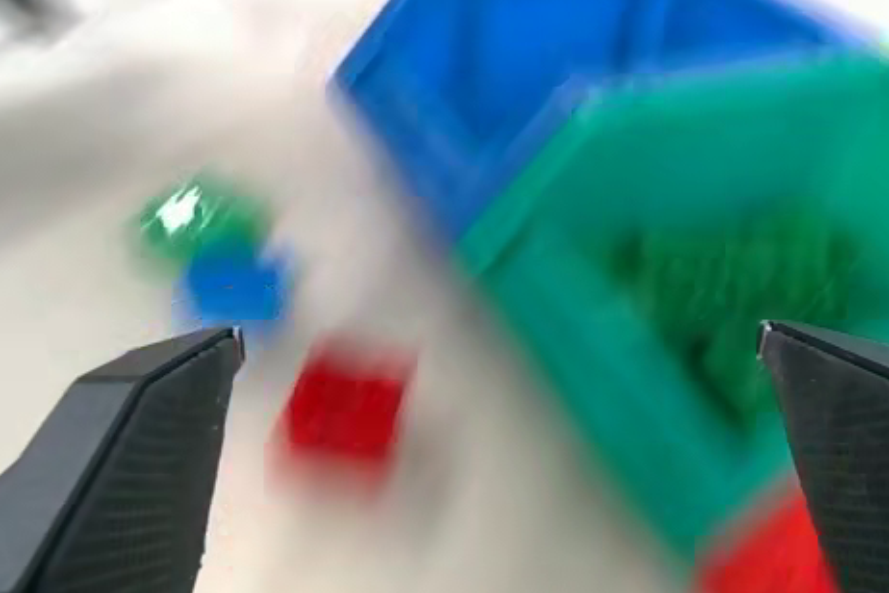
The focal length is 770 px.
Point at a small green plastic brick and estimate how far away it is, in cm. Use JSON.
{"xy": [199, 216], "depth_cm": 26.7}
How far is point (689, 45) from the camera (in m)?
0.347
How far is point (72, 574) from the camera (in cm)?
5.9
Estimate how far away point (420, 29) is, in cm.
31.0
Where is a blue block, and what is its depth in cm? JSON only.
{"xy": [489, 47], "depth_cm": 32.9}
